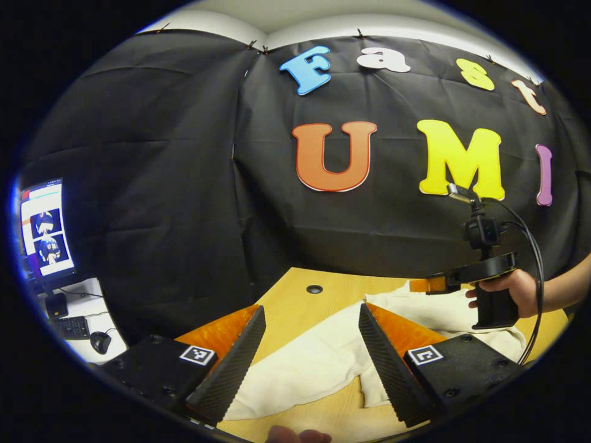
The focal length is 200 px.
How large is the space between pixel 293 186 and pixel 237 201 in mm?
247

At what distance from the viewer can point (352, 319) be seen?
0.396 meters

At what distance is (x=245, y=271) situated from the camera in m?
0.836

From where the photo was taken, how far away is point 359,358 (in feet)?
0.868

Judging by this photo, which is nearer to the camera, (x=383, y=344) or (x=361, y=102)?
(x=383, y=344)

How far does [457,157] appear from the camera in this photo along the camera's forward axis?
44.8 centimetres

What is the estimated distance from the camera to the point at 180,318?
2.171 ft

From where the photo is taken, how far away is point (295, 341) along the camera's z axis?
340 mm

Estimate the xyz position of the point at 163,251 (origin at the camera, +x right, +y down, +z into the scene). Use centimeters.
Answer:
(-50.8, 12.3, 62.3)

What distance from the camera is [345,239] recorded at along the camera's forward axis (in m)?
0.680

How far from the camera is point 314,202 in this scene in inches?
27.91

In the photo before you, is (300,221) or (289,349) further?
(300,221)

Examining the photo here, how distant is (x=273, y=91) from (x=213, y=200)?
0.587m

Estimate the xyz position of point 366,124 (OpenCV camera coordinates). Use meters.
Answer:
(0.241, -0.394, 0.587)

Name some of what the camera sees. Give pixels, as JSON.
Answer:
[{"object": "monitor", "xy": [44, 227]}]

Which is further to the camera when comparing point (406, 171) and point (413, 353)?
point (406, 171)

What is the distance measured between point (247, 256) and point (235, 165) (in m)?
0.441

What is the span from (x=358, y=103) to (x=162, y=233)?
2.976ft
